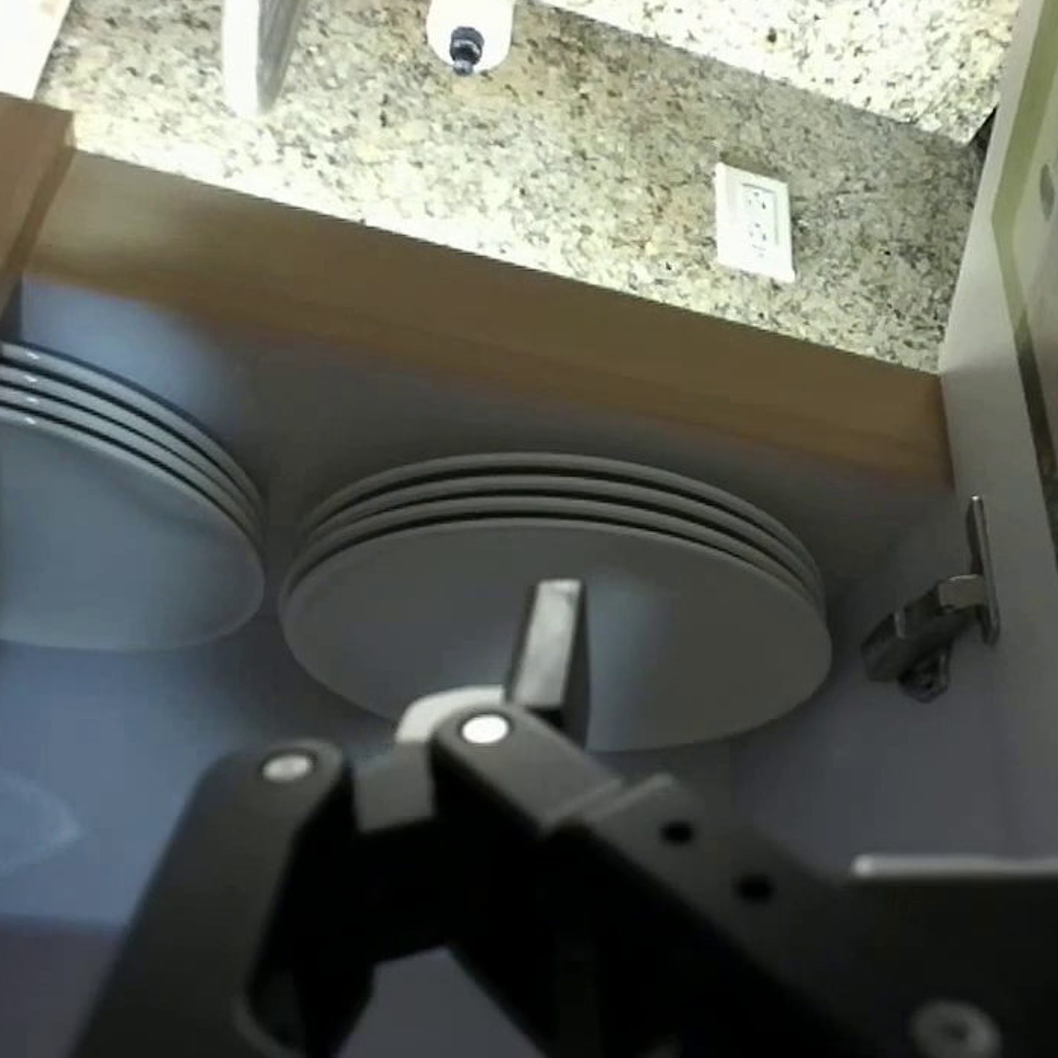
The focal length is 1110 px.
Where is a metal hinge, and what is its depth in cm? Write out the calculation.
Pixel: (905, 647)
Opposite edges: (929, 590), (997, 641)
Size in the image = sqrt((997 - 929)^2 + (641 - 590)^2) = 85 px
Actual size ≈ 3.6 cm
Distance = focal length * actual size / size in the image = 1110 * 3.6 / 85 = 47.0 cm
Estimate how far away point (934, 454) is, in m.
0.520
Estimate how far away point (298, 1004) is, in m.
0.082
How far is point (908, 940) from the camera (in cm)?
7.7
